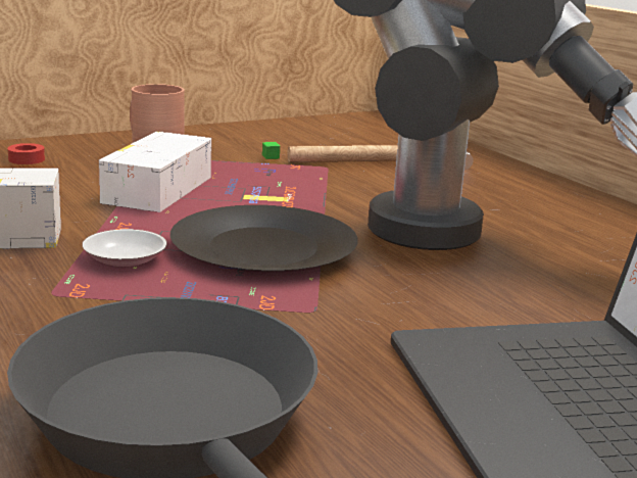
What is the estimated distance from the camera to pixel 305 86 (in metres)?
1.740

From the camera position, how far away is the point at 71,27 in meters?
1.479

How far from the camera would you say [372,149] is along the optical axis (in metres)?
1.459

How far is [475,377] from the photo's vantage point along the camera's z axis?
31.04 inches

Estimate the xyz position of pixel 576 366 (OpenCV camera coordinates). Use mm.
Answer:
(228, 113, 817)

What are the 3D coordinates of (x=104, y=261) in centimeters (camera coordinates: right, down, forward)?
(-23.3, 2.5, 98.7)

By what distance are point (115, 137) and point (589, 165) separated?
769 mm

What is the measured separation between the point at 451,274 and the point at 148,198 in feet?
1.340

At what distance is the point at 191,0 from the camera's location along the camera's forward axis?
61.73 inches

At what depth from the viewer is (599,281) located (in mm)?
1043

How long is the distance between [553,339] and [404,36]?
1.330 feet

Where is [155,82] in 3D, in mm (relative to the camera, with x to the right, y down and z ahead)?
(-284, -274, 1583)

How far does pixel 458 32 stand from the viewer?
1.618 m

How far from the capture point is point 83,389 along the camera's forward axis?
746 mm

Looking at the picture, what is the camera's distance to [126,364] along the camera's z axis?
0.791 m
